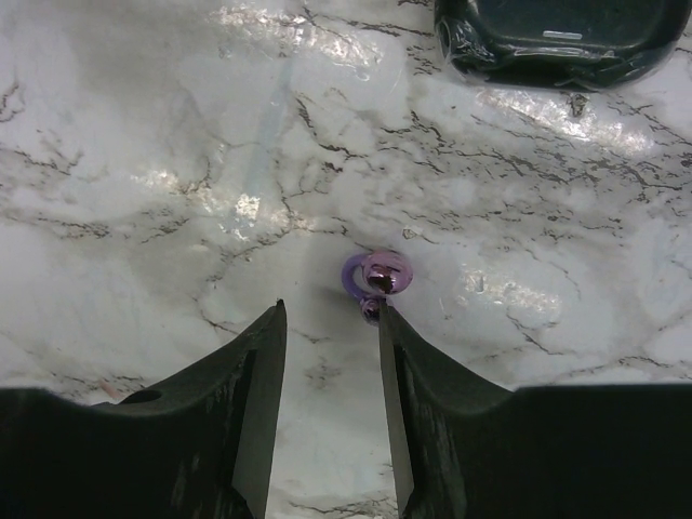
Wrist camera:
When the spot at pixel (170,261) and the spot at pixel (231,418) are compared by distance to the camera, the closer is the spot at pixel (231,418).
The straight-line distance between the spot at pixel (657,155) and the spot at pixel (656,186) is 1.1 centimetres.
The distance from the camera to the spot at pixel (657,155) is 13.9 centimetres.
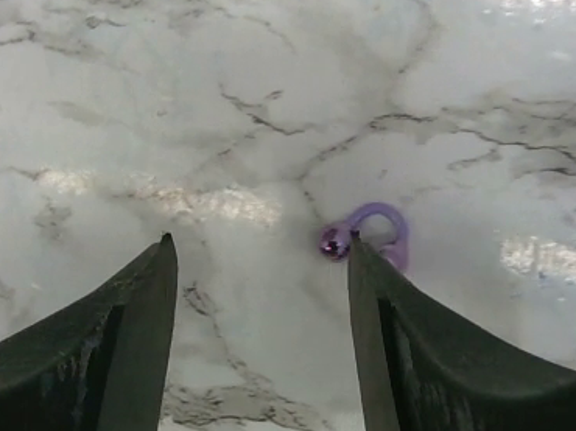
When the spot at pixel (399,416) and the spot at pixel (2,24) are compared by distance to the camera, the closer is the spot at pixel (399,416).
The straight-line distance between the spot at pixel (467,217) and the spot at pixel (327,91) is 5.9 centimetres.
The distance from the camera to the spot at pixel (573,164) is 18.0 centimetres.
